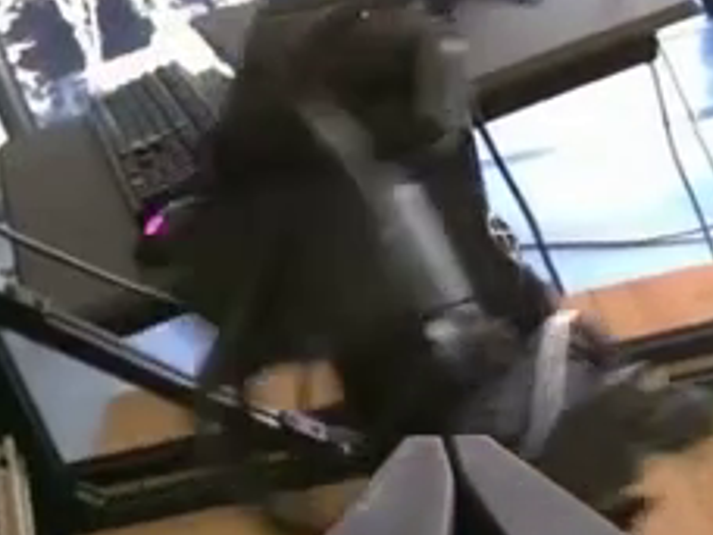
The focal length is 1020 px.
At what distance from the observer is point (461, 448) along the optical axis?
9.8 centimetres

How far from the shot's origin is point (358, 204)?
0.936 feet

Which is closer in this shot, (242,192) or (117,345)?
(242,192)

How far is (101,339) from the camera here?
734 mm

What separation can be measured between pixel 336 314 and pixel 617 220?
8.143 feet

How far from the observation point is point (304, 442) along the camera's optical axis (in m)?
0.773

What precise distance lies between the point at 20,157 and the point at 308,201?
1.229 metres

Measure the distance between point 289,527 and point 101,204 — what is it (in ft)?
1.862

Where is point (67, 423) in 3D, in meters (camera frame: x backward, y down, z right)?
(-0.817, 0.127, -0.234)

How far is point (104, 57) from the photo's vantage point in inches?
151.14

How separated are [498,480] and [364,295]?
8.08 inches

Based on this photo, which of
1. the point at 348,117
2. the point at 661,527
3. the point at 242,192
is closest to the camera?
the point at 242,192

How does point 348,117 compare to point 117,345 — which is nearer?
point 348,117

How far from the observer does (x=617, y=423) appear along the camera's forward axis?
0.323 metres

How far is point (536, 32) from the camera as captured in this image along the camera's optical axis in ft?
3.829

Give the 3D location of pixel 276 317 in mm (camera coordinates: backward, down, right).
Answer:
(-292, 15, -23)

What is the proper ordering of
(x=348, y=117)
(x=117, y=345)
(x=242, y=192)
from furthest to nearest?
(x=117, y=345)
(x=348, y=117)
(x=242, y=192)

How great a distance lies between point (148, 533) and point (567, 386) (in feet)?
1.833

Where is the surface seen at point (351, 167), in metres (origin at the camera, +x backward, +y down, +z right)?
(-0.290, -0.028, -0.001)

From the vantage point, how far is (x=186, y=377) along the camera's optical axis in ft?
2.437

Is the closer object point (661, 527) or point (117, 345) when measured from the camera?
point (661, 527)

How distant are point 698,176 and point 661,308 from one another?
202.0cm

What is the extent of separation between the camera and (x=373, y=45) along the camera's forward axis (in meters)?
0.351
